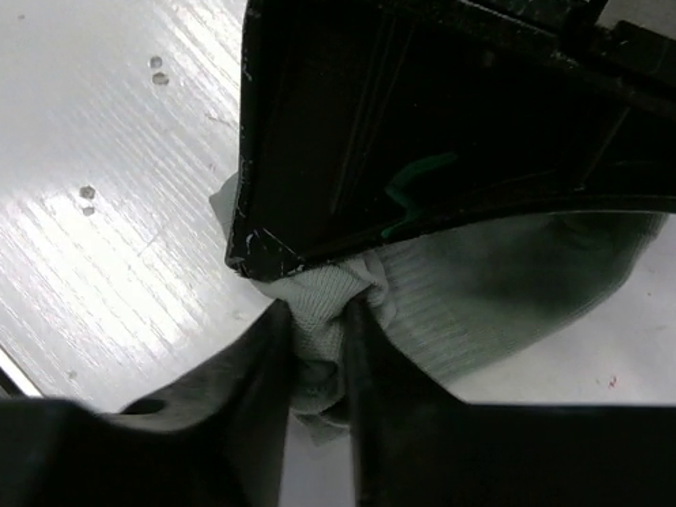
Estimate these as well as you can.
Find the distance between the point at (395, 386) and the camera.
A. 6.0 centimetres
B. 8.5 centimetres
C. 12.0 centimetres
B
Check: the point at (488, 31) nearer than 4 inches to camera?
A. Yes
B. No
A
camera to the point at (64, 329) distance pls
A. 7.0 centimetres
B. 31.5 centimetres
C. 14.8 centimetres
C
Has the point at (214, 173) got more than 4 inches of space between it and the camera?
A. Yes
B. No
A
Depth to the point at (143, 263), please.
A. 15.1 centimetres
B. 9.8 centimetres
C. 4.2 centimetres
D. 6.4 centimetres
A
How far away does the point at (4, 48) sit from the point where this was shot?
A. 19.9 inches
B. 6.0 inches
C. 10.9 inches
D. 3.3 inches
B
